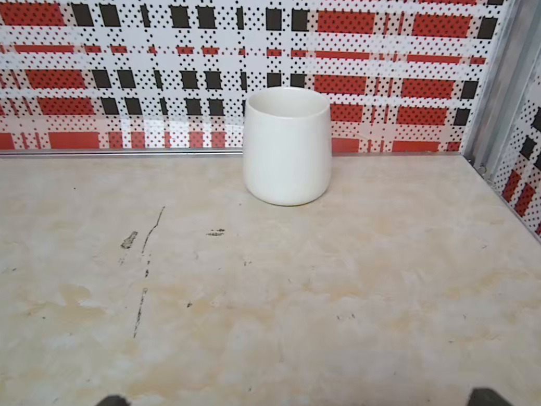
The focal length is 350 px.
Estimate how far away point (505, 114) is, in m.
0.455
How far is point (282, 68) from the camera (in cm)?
44.9
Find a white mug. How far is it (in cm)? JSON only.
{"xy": [286, 123], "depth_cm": 30.9}
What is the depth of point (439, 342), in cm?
24.8
